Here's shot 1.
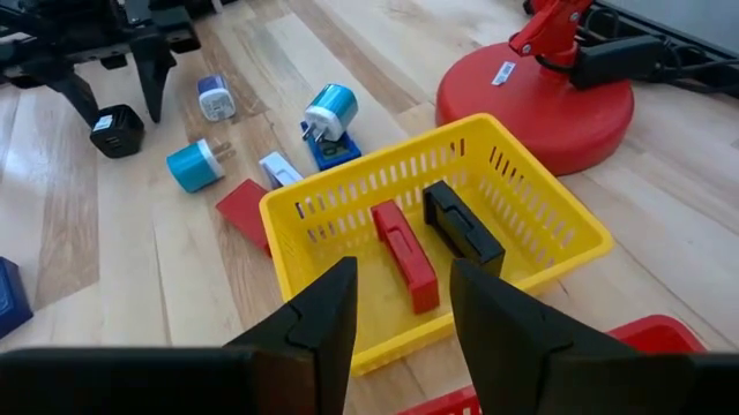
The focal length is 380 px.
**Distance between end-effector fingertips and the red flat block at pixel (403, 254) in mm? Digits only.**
100

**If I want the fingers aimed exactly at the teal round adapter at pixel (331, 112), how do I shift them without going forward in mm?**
41 to the left; 25 up

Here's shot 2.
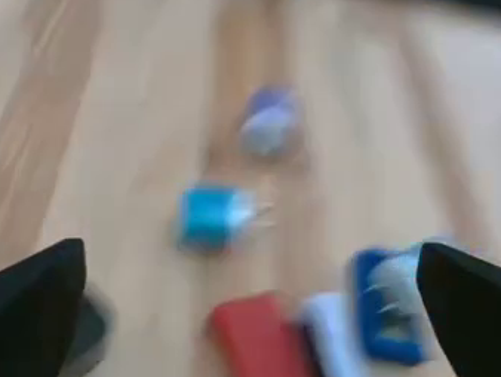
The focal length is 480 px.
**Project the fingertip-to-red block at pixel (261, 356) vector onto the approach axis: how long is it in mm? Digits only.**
93

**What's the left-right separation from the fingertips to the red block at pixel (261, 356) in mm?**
14 to the right

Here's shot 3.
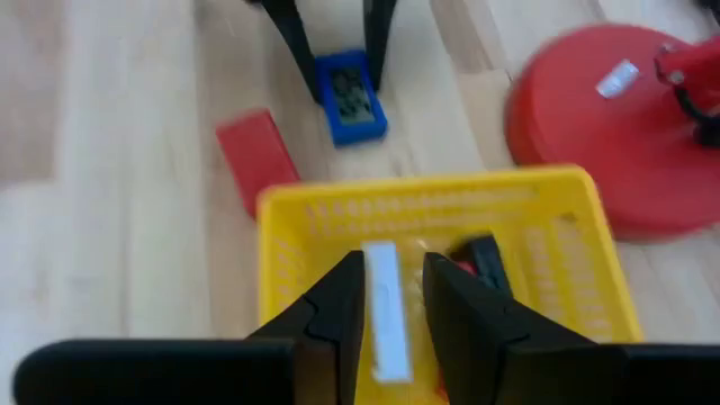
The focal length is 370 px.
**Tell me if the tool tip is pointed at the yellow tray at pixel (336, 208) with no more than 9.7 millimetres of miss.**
no

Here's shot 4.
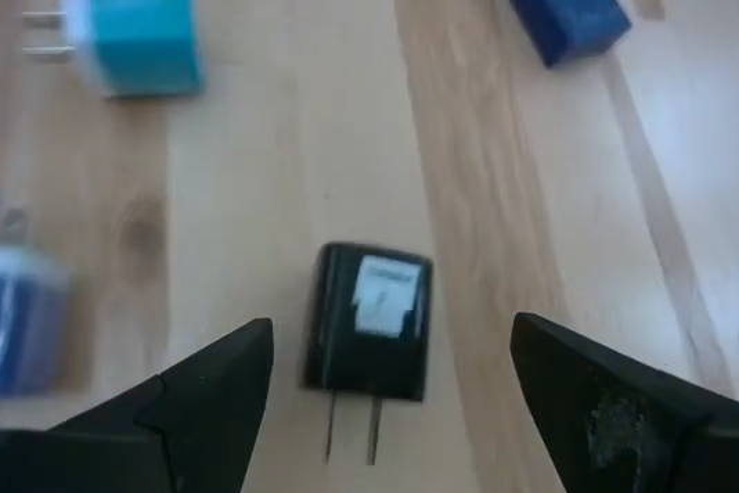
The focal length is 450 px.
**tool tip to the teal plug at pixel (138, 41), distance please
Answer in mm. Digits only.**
109

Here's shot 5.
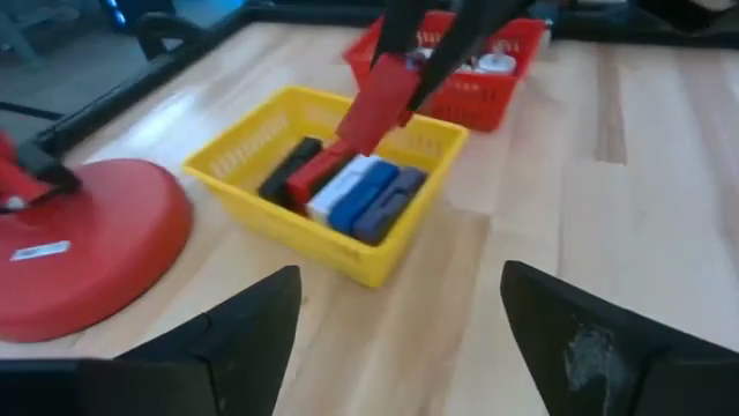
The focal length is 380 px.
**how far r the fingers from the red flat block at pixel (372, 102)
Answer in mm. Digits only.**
72

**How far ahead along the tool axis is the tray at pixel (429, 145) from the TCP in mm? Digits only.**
154

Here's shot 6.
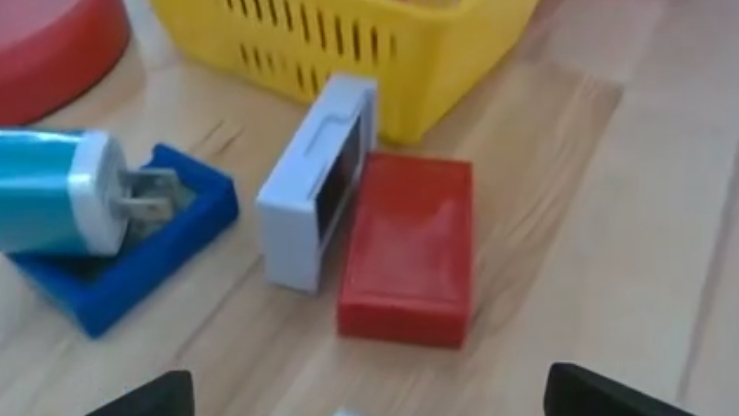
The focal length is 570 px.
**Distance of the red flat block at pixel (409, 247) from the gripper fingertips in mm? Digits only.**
57

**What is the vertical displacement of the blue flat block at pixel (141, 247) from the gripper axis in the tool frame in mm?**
11 up

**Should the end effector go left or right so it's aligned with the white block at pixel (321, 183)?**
left

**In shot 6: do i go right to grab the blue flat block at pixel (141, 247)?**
no

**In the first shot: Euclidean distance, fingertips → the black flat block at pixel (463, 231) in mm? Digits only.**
113

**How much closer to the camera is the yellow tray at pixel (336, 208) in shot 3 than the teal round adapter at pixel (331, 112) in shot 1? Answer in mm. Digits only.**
109

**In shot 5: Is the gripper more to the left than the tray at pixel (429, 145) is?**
yes

